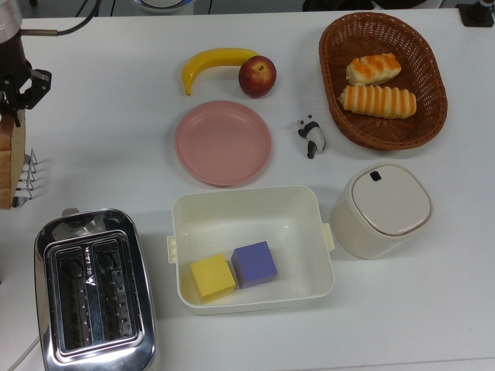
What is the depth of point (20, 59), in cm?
56.8
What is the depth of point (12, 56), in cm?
54.9
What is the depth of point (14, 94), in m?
0.611
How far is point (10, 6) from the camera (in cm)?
49.4
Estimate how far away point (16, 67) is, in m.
0.565
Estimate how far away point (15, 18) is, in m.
0.512
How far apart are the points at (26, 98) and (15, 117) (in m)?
0.039
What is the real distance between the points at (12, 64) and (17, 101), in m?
0.080
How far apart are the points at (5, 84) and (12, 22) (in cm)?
10.4
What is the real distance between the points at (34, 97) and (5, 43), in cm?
10.4
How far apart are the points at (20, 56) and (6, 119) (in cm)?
13.3
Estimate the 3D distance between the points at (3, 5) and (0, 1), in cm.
0.4
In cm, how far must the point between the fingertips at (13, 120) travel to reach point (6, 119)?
1.8
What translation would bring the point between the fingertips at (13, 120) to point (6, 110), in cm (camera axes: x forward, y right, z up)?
-1.8, -0.2, 1.3
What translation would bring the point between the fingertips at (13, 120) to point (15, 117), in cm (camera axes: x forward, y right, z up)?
-2.2, 1.3, 0.1
